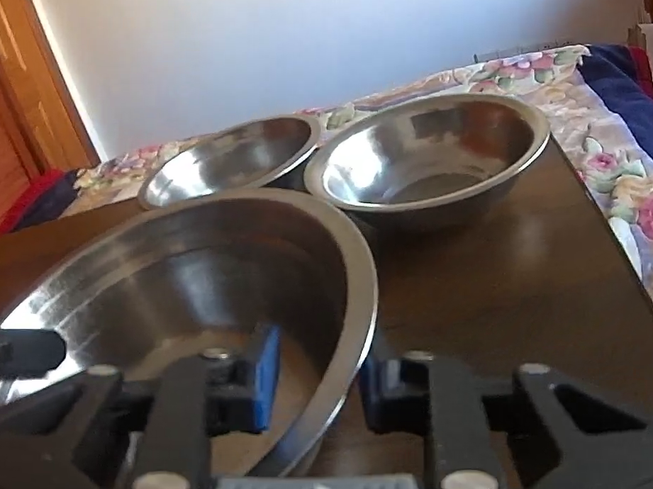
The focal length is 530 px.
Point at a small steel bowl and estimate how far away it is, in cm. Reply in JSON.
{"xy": [423, 165], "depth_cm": 29.6}
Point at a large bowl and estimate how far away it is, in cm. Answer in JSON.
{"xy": [179, 280], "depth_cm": 19.7}
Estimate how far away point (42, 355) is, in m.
0.17
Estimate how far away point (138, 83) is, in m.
2.14
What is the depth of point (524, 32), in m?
1.79
